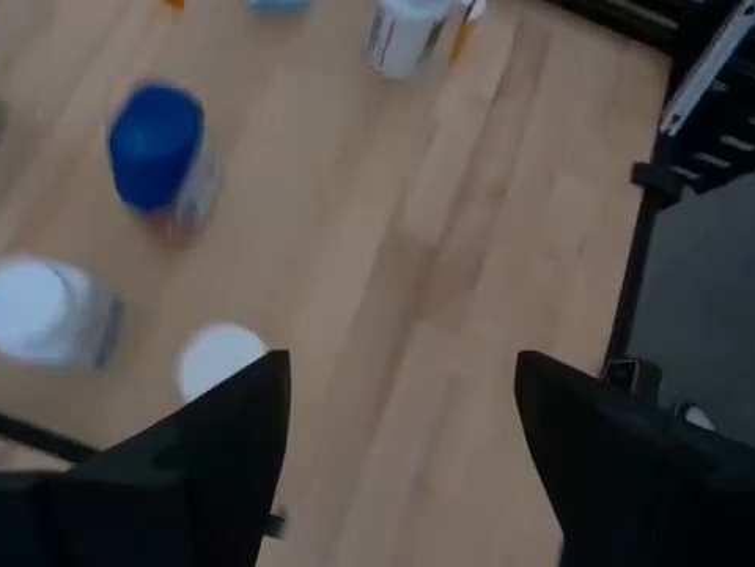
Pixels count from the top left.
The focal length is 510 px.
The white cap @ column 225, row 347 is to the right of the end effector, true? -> No
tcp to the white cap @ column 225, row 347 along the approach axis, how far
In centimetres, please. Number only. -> 13.0
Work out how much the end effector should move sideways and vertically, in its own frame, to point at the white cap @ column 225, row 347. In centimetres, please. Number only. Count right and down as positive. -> [-7.9, 5.8]
